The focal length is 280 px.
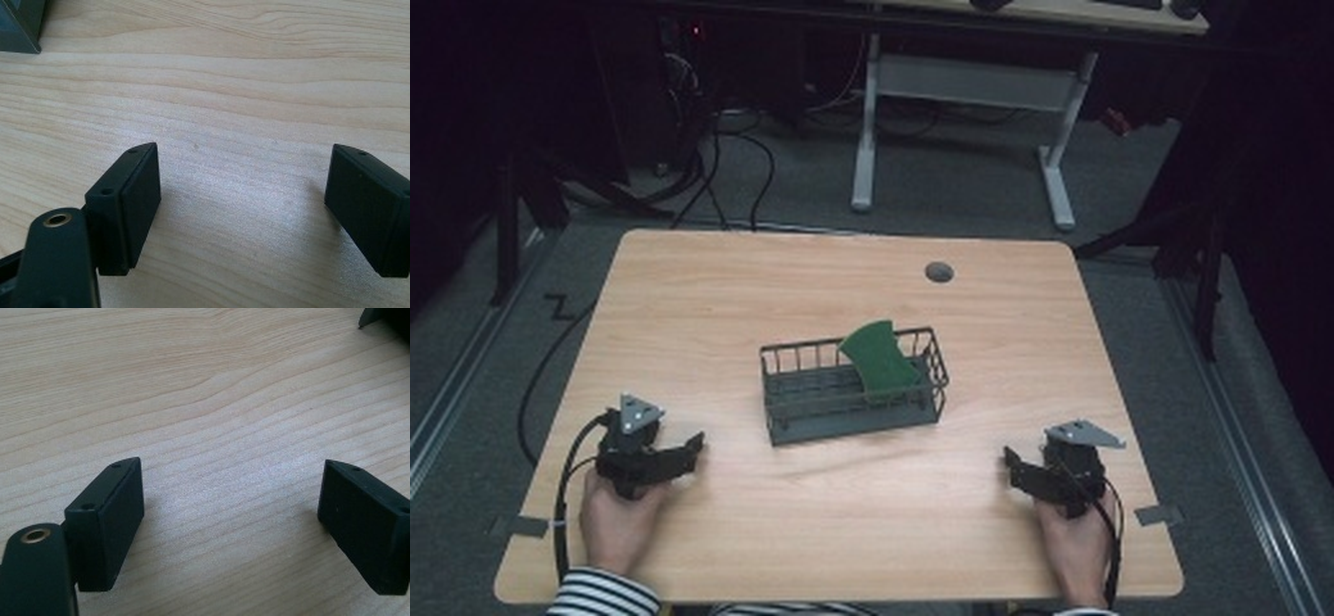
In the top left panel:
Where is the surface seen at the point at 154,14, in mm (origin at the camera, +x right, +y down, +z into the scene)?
(-29, -79, 159)

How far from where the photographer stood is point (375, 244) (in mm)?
68

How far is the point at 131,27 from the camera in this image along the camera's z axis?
0.507 ft

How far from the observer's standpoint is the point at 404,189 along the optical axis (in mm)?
62

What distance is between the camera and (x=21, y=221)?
0.107 m

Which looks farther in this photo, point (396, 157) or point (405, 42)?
point (405, 42)

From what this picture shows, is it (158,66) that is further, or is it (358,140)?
(158,66)

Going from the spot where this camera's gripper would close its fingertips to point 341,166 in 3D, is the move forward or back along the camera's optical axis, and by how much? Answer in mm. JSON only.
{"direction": "back", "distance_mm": 30}

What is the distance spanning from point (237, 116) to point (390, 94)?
0.241 ft

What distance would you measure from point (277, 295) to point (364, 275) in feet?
0.102

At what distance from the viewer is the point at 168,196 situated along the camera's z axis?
0.109 meters

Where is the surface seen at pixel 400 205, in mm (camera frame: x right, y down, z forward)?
(44, 12, 60)

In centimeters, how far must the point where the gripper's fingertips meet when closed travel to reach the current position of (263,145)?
1.4

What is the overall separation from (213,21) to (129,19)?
0.047 m

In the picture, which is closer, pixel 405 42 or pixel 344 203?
pixel 344 203

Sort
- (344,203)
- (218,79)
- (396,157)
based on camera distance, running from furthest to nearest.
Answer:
(218,79) → (396,157) → (344,203)

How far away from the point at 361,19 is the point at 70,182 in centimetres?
17.1

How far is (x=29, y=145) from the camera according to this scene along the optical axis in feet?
0.398

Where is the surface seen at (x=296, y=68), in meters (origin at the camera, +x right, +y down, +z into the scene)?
(0.046, -0.042, 0.136)

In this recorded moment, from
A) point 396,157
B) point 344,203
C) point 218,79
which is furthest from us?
point 218,79

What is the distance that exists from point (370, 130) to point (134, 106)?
10.6 cm

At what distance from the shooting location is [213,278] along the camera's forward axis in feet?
0.311

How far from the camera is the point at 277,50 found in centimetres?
14.2

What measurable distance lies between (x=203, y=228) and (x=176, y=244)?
1.1 cm

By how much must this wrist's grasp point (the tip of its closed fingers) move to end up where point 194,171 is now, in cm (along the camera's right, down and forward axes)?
(-2.0, 0.1, 0.1)

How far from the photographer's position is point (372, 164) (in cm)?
7.4

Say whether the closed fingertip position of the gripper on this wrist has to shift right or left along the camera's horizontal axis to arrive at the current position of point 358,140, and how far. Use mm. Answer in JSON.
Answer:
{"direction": "right", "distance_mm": 50}
